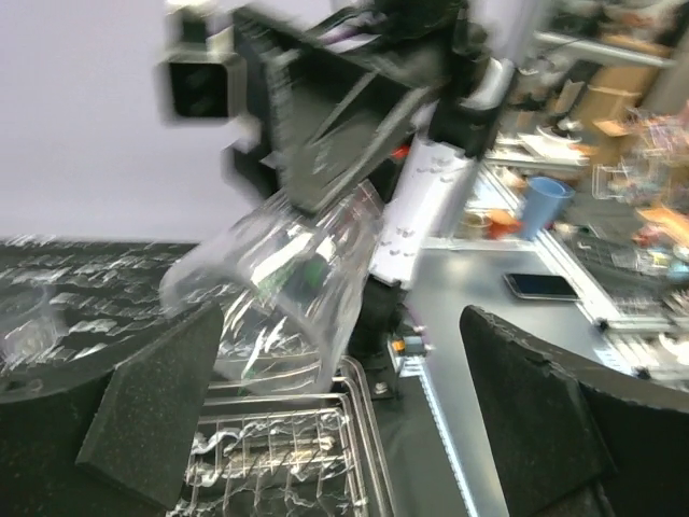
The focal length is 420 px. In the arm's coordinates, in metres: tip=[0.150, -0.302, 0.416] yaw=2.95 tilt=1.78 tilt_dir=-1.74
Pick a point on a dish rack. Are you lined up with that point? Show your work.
Dish rack: at (273, 455)
Spot straight below the gripper: below the picture
Gap right in the picture ~ -0.031 m
Gap up in the picture ~ 0.153 m
Picture right, in the arm's axes = (cos(yaw), sin(yaw)) = (cos(2.95), sin(2.95)) = (-0.982, 0.190)
Picture up, in the arm's axes = (-sin(yaw), cos(yaw)) = (-0.190, -0.982)
Move = gap right * picture right + gap up * picture up = -0.031 * (-0.982, 0.190) + 0.153 * (-0.190, -0.982) = (0.001, -0.156) m
Goal = tip + move = (0.150, -0.302) + (0.001, -0.156) = (0.151, -0.458) m
Length of the move = sqrt(0.001**2 + (-0.156)**2) = 0.156 m
Lined up (within 0.02 m)? 0.156 >= 0.02, so no
